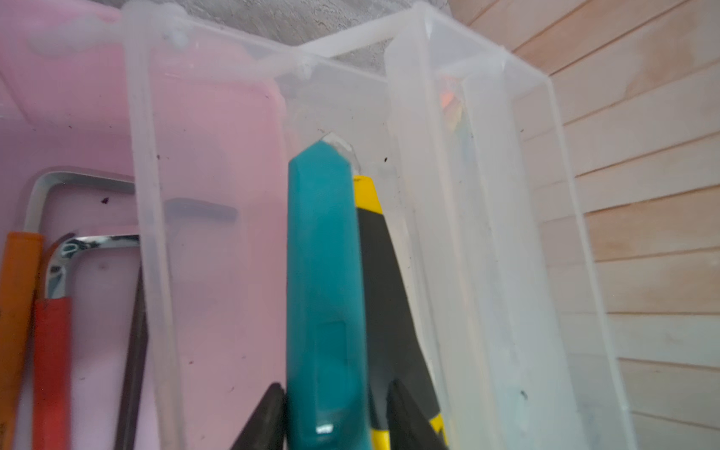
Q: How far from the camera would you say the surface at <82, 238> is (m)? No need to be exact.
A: Around 0.12m.
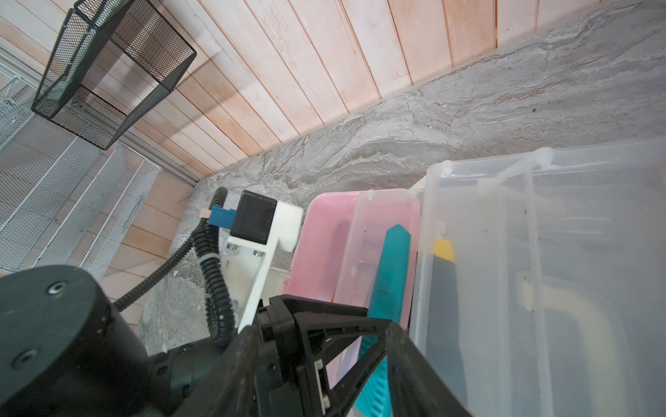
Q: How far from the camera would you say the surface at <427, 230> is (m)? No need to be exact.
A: Around 0.17m.
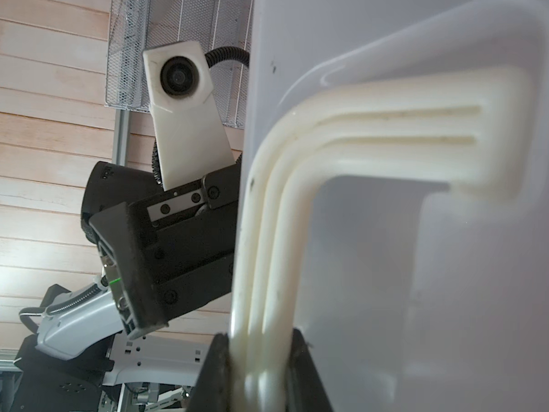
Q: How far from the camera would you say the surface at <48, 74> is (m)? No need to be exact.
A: Around 0.62m.
